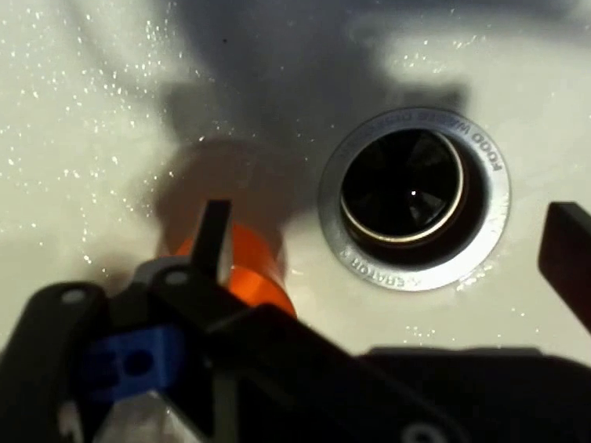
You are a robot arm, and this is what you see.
What's the camera's distance to the drain near (413, 201)? Roughly is fine.
Roughly 14in.
Does the drain near (413, 201) measure less than 2.2in from side to side?
no
